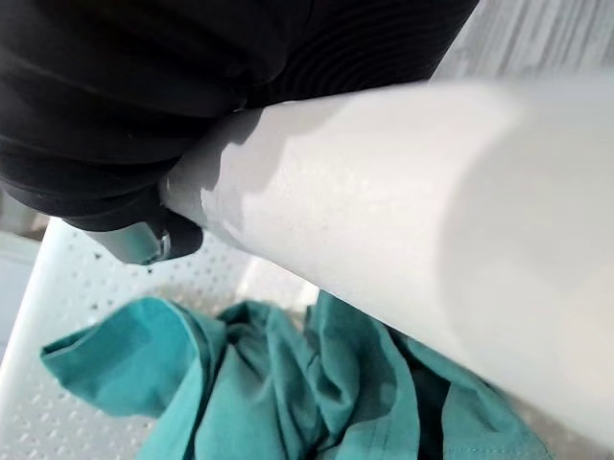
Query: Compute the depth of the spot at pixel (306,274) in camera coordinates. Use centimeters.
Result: 6.2 cm
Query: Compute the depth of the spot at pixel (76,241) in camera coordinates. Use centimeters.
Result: 18.6 cm
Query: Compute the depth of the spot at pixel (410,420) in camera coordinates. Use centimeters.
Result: 11.5 cm
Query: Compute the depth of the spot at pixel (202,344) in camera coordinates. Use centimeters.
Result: 16.2 cm
